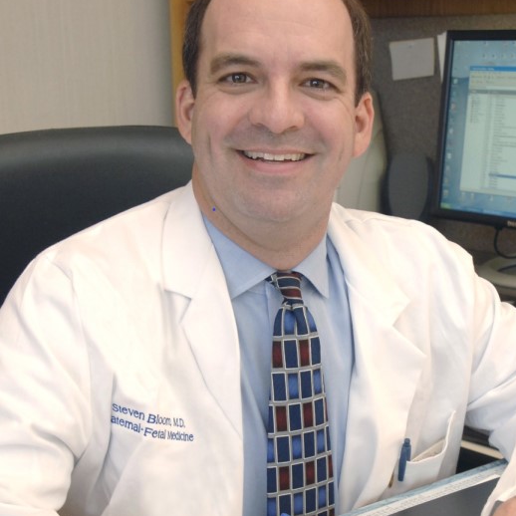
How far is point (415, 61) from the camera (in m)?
1.989
